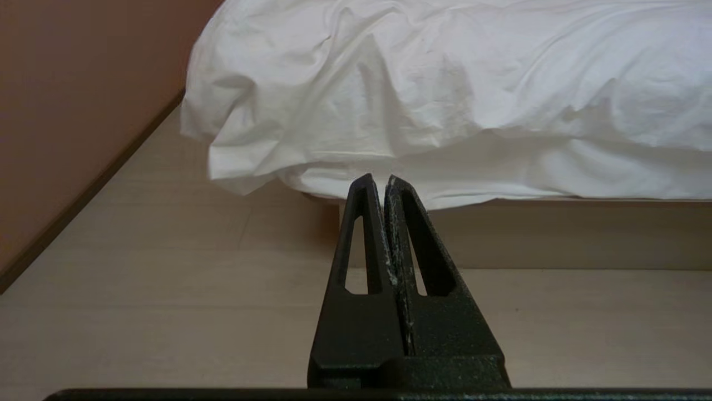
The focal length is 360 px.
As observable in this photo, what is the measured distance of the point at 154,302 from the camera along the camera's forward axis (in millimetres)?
906

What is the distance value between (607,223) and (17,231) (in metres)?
1.57

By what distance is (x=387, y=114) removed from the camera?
0.64 metres

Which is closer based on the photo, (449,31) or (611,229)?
(449,31)

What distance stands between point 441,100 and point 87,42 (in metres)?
1.26

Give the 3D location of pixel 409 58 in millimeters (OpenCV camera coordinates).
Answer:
(88, -244, 607)

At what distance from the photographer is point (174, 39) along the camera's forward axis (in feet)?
5.71

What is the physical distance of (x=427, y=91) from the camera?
0.61 m

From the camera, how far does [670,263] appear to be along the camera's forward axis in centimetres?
102.7

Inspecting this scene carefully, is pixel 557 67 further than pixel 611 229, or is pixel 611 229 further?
pixel 611 229

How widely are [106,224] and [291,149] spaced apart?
32.32 inches

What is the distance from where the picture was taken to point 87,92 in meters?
1.21

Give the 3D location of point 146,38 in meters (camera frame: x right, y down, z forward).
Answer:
(-0.902, -0.695, 1.513)

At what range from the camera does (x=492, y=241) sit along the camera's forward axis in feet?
3.10

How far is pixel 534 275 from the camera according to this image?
1010mm

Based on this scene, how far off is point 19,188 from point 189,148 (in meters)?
0.57

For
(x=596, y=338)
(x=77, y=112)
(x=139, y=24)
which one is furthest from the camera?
(x=139, y=24)

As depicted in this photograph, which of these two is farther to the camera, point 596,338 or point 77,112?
point 77,112

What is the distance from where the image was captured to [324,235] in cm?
109.3

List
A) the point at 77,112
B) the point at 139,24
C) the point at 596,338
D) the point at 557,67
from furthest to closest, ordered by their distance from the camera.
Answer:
the point at 139,24 > the point at 77,112 > the point at 596,338 > the point at 557,67

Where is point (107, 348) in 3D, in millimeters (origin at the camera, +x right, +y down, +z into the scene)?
(-573, 335, 812)

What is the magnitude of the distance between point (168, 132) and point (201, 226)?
26.02 inches

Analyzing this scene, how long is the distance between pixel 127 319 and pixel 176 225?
1.087 feet
